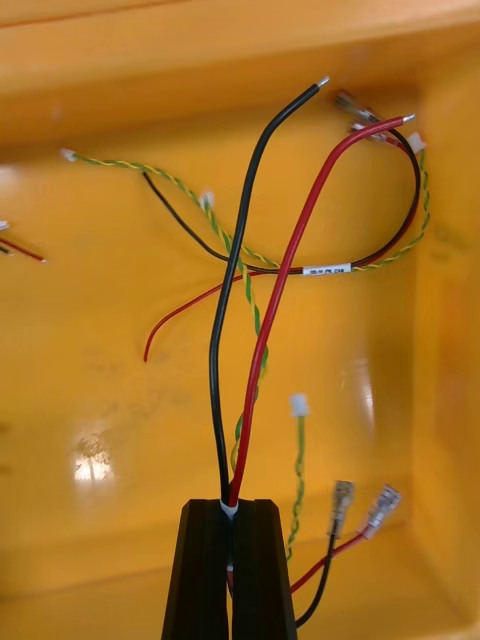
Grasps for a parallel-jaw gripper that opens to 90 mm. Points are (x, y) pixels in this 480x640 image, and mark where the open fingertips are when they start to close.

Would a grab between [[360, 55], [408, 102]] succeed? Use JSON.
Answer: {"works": false, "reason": "slips"}

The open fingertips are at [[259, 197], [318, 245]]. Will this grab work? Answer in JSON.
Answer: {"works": true}

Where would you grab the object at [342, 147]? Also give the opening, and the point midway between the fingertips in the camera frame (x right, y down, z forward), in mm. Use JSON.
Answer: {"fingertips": [[260, 207], [312, 246]], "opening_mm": 29, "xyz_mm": [23, -39, 167]}

